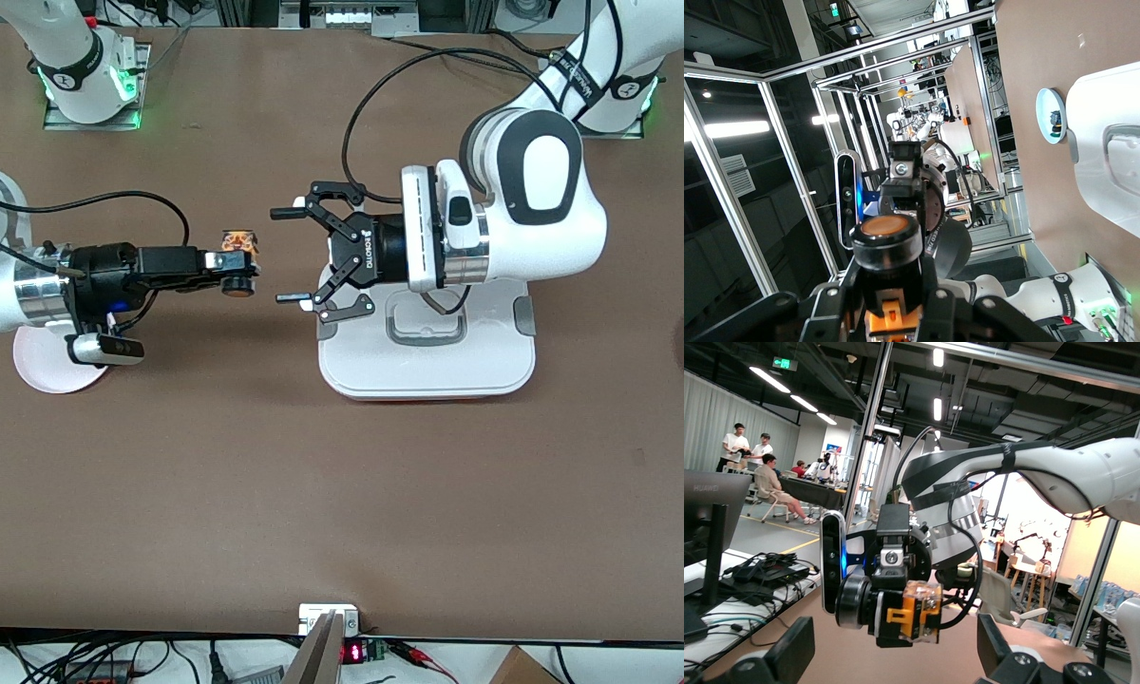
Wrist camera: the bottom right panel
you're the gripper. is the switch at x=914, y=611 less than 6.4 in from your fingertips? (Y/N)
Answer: Y.
